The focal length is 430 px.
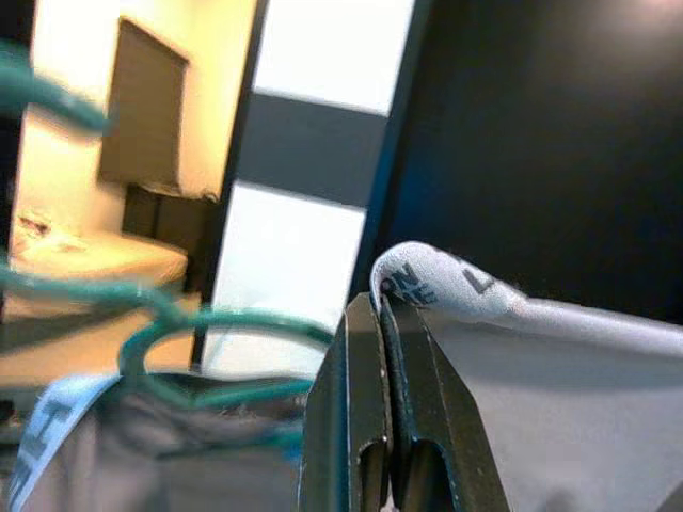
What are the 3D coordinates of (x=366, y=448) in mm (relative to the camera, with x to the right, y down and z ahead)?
(4, 30, 65)

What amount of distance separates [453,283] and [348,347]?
2.9 centimetres

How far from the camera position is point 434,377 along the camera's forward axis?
0.07m

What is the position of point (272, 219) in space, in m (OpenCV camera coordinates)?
(-0.161, -0.070, 1.033)

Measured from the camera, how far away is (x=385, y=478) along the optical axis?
0.07 m

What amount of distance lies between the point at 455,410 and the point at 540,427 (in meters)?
0.06

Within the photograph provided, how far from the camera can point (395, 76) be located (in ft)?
3.15

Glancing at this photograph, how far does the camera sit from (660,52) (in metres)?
0.94

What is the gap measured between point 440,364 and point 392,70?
983mm

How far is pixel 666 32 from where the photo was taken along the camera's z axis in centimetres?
93.7

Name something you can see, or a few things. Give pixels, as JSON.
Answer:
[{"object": "blurred teal hook", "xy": [203, 322]}]

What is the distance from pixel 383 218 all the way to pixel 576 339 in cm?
91.3

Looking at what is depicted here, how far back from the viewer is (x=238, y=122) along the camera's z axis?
40.93 inches

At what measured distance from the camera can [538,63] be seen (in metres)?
0.98

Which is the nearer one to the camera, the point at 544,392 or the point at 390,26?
the point at 544,392

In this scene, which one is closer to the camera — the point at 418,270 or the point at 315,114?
the point at 418,270

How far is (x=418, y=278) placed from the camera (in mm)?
95

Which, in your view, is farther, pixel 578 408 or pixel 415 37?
pixel 415 37
